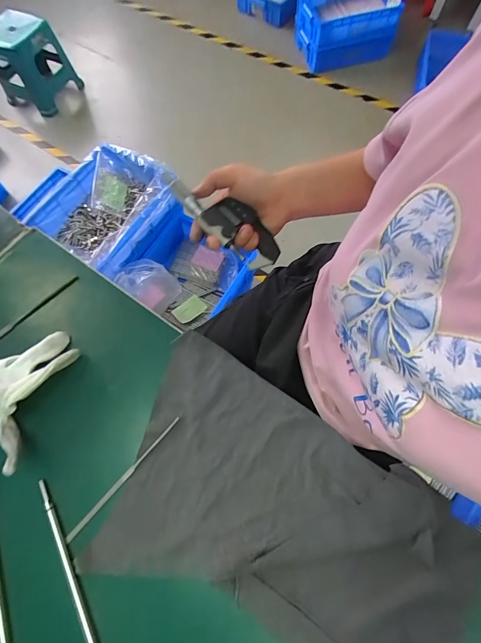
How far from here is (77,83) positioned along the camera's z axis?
1.288 meters

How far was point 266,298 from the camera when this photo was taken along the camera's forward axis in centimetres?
53.3

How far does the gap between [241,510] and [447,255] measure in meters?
0.260

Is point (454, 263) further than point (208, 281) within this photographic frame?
No

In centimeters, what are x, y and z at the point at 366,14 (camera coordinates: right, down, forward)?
(47.9, -117.1, 125.9)

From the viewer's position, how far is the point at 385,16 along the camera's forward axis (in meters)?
1.270

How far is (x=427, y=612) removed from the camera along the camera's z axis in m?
0.271

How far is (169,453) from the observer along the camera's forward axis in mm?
319

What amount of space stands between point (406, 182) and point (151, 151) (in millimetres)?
2349

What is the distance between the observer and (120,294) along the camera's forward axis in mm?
374

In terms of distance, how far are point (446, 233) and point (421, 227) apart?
0.054 ft

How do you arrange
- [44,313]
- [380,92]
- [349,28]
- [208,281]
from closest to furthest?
[44,313], [208,281], [349,28], [380,92]

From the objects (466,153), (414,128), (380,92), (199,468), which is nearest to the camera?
(466,153)

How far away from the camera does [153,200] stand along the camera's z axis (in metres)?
0.917

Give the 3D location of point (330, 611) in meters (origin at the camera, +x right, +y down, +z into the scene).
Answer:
(0.072, 0.231, 0.274)

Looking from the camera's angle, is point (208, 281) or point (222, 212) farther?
point (208, 281)

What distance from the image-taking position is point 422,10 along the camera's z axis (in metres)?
1.361

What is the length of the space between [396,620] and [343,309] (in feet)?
0.812

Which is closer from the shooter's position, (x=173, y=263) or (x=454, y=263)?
(x=454, y=263)

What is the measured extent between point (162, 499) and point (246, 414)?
0.108 metres

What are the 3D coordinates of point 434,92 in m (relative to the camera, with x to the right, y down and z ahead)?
(0.128, -0.151, 0.219)

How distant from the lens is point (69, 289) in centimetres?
37.1

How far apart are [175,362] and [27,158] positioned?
148.4 centimetres
